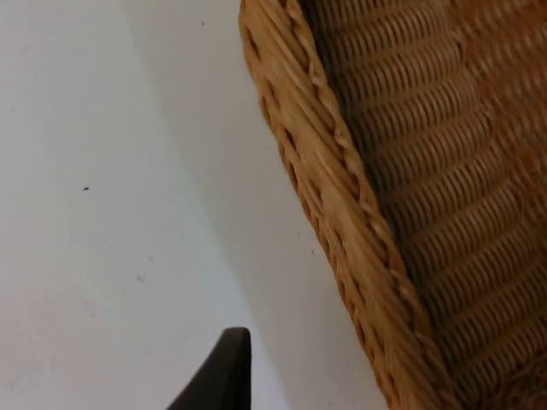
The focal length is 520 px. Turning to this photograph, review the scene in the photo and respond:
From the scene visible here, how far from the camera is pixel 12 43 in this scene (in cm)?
20.7

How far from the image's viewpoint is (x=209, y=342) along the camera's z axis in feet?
0.695

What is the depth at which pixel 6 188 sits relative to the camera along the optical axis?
0.643 ft
